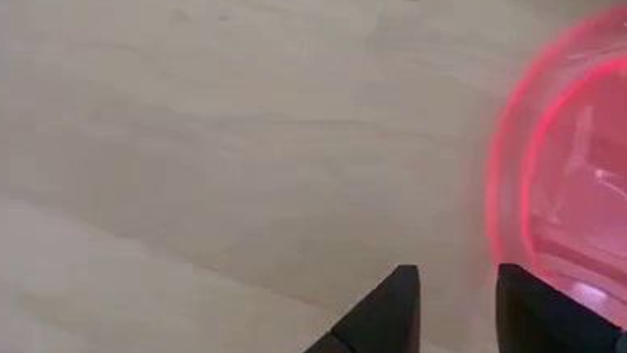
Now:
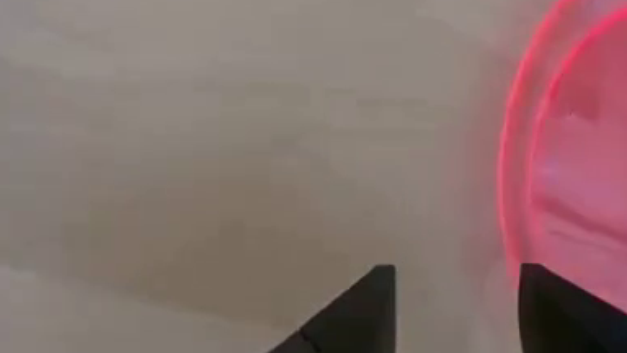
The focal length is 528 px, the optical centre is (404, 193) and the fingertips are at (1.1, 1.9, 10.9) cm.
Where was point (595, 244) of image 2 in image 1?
[589, 269]
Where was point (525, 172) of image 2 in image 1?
[520, 200]
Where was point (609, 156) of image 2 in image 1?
[599, 188]
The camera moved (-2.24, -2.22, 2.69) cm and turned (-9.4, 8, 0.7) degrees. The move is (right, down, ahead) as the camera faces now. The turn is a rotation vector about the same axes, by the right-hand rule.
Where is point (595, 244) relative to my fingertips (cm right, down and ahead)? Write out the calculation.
Match in image 1: (589, 269)
Lens distortion: small
With the camera's turn undone = (589, 269) rotated by (9.4, -8, -0.7) degrees = (508, 179)
Disparity in x = 508 - 595 = -87 px
Pixels from centre = 508 - 404 = 104 px
Depth = (focal length · move right - pixels from centre · move ahead) / disparity = (528 · (-2.24) - 104 · 2.69) / (-87) = (-1182.72 - 279.76) / (-87) = -1462.48 / (-87) = 16.8 cm
Right of the camera = (x - centre x) · depth / focal length = (595 - 404) · 16.8 / 528 = 6.1 cm
Down from the camera = (y - centre y) · depth / focal length = (244 - 193) · 16.8 / 528 = 1.6 cm
From the fingertips = (right, down, depth) - fingertips = (6.1, 1.6, 16.8) - (1.1, 1.9, 10.9) = (5.0, -0.3, 5.9) cm
Between the fingers? no
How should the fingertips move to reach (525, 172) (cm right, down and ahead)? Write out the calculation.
Match in image 1: (520, 200)
Lens distortion: small
With the camera's turn undone = (520, 200) rotated by (9.4, -8, -0.7) degrees = (445, 112)
Disparity in x = 445 - 525 = -80 px
Pixels from centre = 445 - 404 = 41 px
Depth = (focal length · move right - pixels from centre · move ahead) / disparity = (528 · (-2.24) - 41 · 2.69) / (-80) = (-1182.72 - 110.29) / (-80) = -1293.01 / (-80) = 16.2 cm
Right of the camera = (x - centre x) · depth / focal length = (525 - 404) · 16.2 / 528 = 3.7 cm
Down from the camera = (y - centre y) · depth / focal length = (172 - 193) · 16.2 / 528 = -0.6 cm
From the fingertips = (right, down, depth) - fingertips = (3.7, -0.6, 16.2) - (1.1, 1.9, 10.9) = (2.6, -2.5, 5.3) cm
Between the fingers? no
